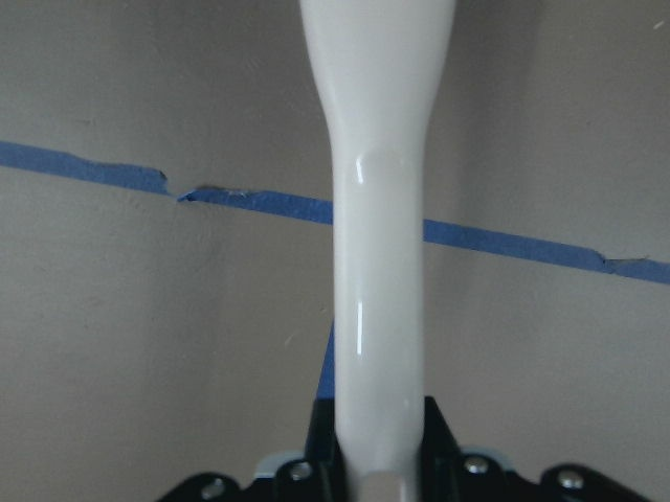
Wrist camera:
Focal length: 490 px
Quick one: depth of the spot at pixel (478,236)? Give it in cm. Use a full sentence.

The distance from the camera to the spot at pixel (478,236) is 20.7 cm.

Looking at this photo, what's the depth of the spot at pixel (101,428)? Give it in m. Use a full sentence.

In camera coordinates, the spot at pixel (101,428) has a depth of 0.238 m.

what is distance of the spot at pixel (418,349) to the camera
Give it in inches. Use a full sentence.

The spot at pixel (418,349) appears at a camera distance of 4.9 in.

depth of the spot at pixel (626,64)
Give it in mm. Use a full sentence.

From the lens, the spot at pixel (626,64) is about 184 mm away.

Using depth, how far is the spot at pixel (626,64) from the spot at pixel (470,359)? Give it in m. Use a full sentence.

Measured point to point, the spot at pixel (626,64) and the spot at pixel (470,359) are 0.138 m apart.

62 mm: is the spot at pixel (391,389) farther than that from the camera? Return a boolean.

true

